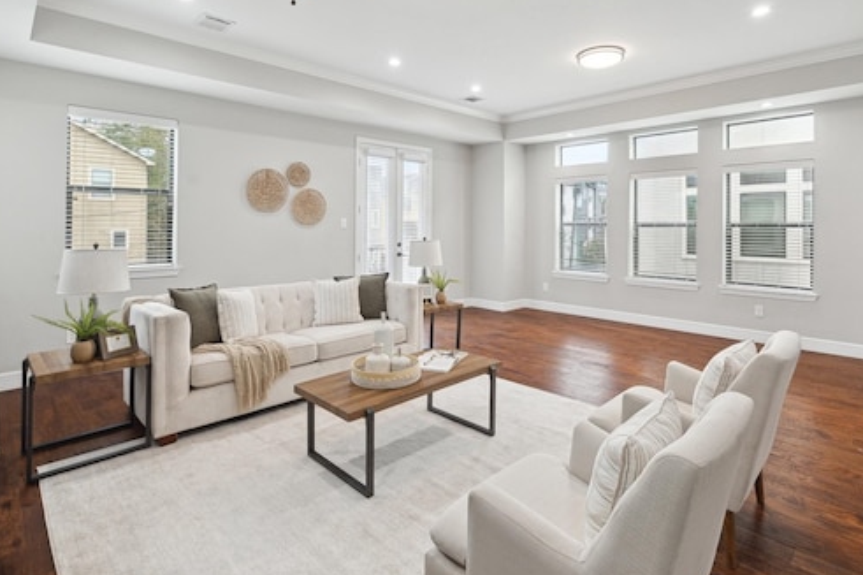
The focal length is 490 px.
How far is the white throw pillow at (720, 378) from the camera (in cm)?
189.8
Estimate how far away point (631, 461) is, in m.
1.245
